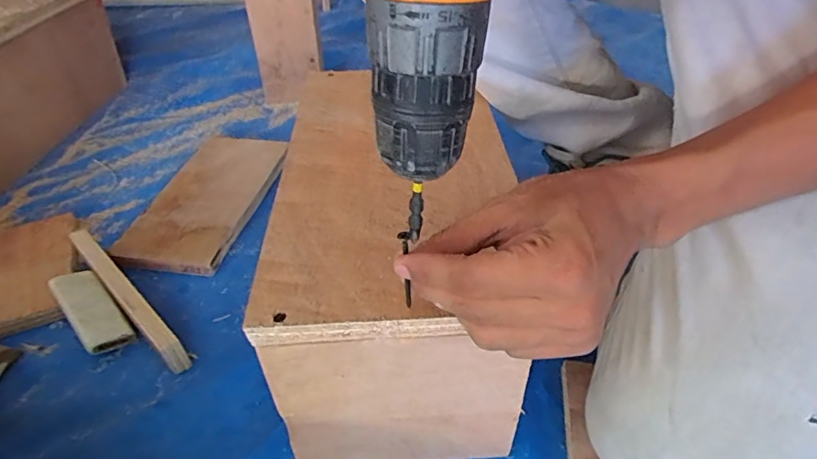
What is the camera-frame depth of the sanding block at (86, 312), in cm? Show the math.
Edge pixels: (69, 273), (116, 349)
Physical size across the view ≈ 8.8 cm
Apparent size = sqrt((116 - 69)^2 + (349 - 273)^2) = 89 px
Focal length ≈ 490 px
Distance = focal length * physical size / apparent size = 490 * 8.8 / 89 = 48.4 cm
